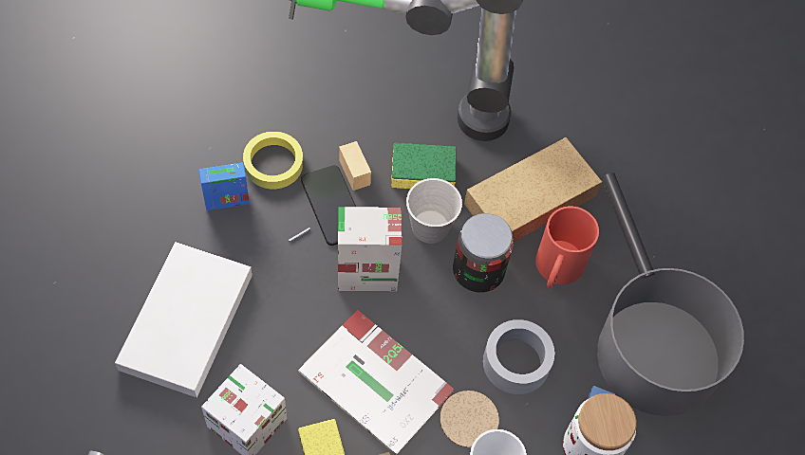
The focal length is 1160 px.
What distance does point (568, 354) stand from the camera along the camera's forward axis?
182.0 centimetres

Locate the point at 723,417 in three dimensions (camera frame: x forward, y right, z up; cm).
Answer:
(178.2, 49.5, -29.3)

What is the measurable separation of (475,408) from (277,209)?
46.6 cm

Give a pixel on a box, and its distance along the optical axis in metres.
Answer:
(368, 248), 1.725 metres

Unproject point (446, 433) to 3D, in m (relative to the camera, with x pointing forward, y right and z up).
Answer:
(1.744, 0.066, -0.311)

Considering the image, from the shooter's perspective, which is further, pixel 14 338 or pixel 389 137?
pixel 389 137

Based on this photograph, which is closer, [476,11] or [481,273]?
[481,273]

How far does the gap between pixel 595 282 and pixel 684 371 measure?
200mm

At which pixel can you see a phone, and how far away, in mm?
[327, 198], 1923 mm

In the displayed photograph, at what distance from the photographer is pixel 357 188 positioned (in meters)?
1.940

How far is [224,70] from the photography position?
2.046 metres

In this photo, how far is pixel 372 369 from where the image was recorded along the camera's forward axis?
1.780 m

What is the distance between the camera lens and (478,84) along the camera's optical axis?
188.4 cm

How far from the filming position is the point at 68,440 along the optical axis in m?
1.714

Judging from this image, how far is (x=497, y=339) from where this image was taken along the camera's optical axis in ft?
5.818

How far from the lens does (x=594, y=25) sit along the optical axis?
2.137 m

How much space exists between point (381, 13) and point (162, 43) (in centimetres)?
39.8

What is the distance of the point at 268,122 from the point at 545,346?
2.039ft
